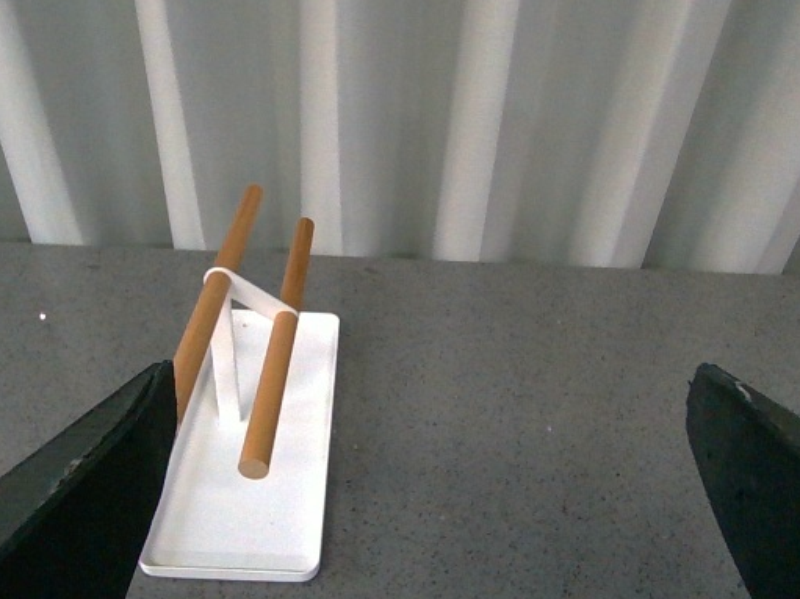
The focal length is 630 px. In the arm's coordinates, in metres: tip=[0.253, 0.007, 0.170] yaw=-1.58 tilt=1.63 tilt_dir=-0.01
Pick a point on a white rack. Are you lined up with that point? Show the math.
White rack: at (226, 371)
Going straight down, the gripper lands: below the image
Gap right in the image ≈ -0.103 m
Gap up in the image ≈ 0.274 m
Image right, in the arm's axes = (cos(yaw), sin(yaw)) = (cos(-1.58), sin(-1.58)) = (-0.009, -1.000)
Image up, in the arm's axes = (-sin(yaw), cos(yaw)) = (1.000, -0.009)
Move = gap right · image right + gap up · image up = -0.103 · (-0.009, -1.000) + 0.274 · (1.000, -0.009) = (0.275, 0.101) m
Goal = tip + move = (0.253, 0.007) + (0.275, 0.101) = (0.528, 0.108) m
Distance to move = √(0.275² + 0.101²) = 0.293 m
Lined up (within 0.02 m)? 0.293 ≥ 0.02, so no
